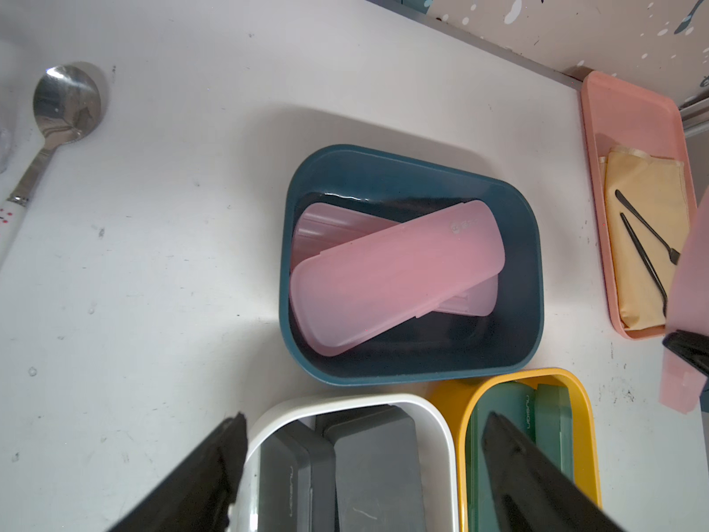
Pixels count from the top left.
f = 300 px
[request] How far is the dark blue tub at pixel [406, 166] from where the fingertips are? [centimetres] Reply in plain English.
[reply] The distance separating the dark blue tub at pixel [406, 166] from the fingertips is 20.5 cm.
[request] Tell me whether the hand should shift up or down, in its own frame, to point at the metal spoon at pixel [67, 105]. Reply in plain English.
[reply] To aim directly at the metal spoon at pixel [67, 105], the end effector must shift, in its own frame, up.
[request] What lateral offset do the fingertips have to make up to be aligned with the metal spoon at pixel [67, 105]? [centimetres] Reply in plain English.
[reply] Seen from the wrist camera, the metal spoon at pixel [67, 105] is offset from the fingertips by 20.4 cm to the left.
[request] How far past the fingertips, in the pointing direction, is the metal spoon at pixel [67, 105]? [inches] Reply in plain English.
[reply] Measured along the approach axis, the fingertips are short of the metal spoon at pixel [67, 105] by 6.5 in.
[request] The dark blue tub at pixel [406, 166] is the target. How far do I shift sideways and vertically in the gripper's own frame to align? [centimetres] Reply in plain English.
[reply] Aligning the claw with the dark blue tub at pixel [406, 166] in the tool frame takes 3.4 cm to the right and 4.0 cm up.
